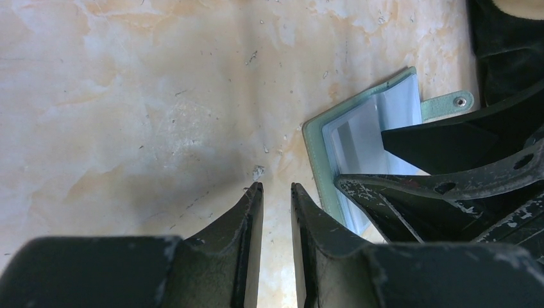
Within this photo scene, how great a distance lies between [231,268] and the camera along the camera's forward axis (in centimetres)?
7.3

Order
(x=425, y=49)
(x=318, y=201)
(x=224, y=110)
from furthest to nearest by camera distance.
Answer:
(x=425, y=49), (x=318, y=201), (x=224, y=110)

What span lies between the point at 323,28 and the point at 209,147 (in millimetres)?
115

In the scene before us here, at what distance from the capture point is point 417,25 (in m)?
0.27

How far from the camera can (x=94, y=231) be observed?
0.11 meters

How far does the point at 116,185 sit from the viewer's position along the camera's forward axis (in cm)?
11.5

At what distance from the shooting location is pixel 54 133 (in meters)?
0.10

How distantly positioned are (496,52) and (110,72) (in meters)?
0.43

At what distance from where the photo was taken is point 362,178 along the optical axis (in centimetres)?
17.4

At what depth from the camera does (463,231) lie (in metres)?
0.14

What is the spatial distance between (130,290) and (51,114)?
0.10m

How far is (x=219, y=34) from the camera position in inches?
5.47

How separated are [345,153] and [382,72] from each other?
0.09 meters

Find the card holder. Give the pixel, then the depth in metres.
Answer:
(359, 125), 0.207 metres

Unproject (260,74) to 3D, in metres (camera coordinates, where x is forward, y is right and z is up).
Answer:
(0.157, -0.009, 0.045)

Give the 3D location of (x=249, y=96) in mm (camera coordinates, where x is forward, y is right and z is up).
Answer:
(153, -15, 32)

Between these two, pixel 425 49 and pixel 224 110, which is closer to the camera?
pixel 224 110

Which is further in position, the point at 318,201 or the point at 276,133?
the point at 318,201
